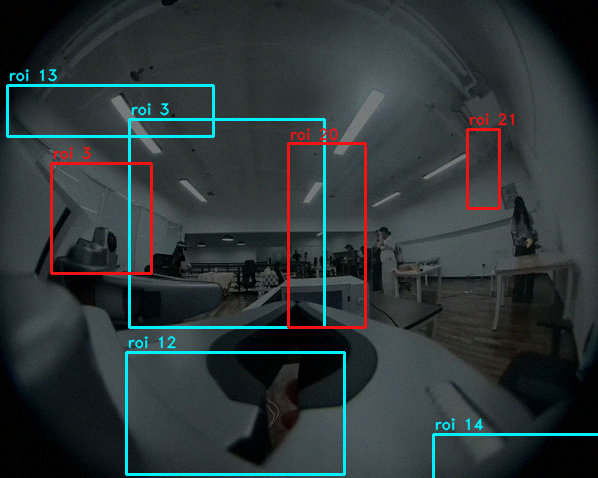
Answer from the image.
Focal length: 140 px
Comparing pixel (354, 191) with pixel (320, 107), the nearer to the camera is pixel (320, 107).
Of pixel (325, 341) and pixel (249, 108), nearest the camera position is pixel (325, 341).
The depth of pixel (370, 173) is 3.79 meters.
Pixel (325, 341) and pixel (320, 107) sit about 3.18 meters from each other.
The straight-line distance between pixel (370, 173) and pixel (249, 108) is 3.56 meters.
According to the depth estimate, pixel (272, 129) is 2.59 meters from the camera.
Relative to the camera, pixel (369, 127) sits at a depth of 2.28 meters.
